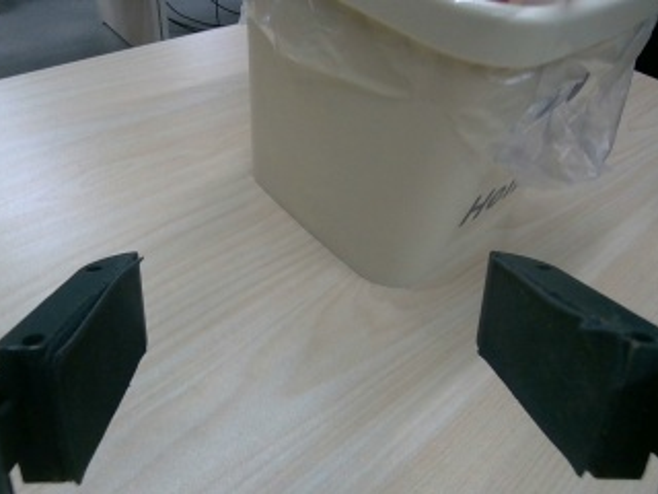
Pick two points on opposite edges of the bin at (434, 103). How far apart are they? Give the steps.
Actual size ≈ 18.2 cm
Edges: (253, 143), (611, 143)
Size in pixels = 611 − 253 = 358 px
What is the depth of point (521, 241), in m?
0.279
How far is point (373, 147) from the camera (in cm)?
19.6
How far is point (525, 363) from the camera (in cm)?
8.0
